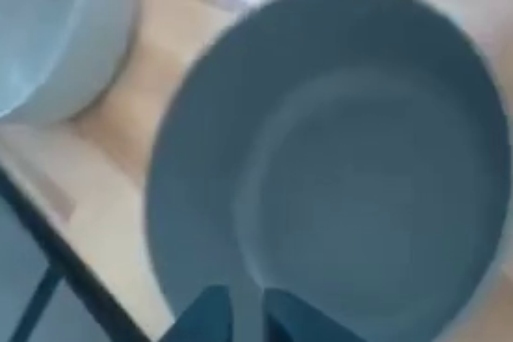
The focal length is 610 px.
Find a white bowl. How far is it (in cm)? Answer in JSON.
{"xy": [38, 17], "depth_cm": 45.0}
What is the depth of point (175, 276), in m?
0.274
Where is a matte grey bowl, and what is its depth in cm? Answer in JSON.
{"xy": [329, 183], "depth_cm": 28.6}
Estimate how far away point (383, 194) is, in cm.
26.8
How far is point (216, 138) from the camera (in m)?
0.296
